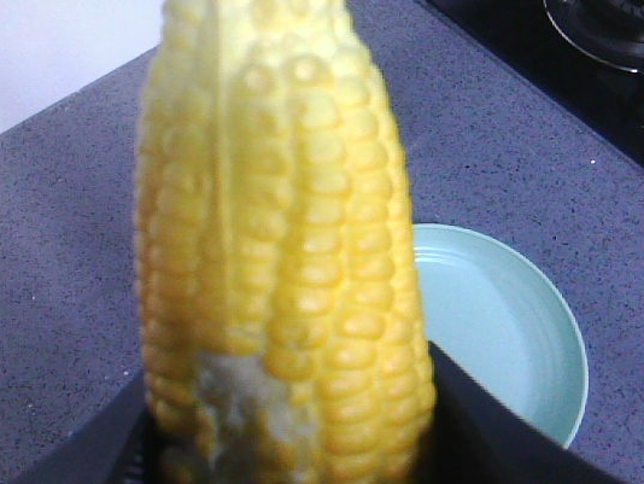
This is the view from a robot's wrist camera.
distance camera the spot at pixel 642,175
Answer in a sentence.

The spot at pixel 642,175 lies at roughly 53.5 centimeters from the camera.

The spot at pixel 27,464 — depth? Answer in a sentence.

In camera coordinates, the spot at pixel 27,464 has a depth of 41.1 centimeters.

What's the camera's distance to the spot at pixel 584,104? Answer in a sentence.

In this image, the depth of the spot at pixel 584,104 is roughly 56.4 centimeters.

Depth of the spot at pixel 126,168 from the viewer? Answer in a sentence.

Seen from the camera, the spot at pixel 126,168 lies at a depth of 52.1 centimeters.

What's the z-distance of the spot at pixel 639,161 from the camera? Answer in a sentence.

From the look of it, the spot at pixel 639,161 is 53.8 centimeters from the camera.

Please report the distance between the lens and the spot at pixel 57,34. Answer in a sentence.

The camera is separated from the spot at pixel 57,34 by 50.1 centimeters.

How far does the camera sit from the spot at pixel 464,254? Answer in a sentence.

Measured from the camera, the spot at pixel 464,254 is 47.9 centimeters away.

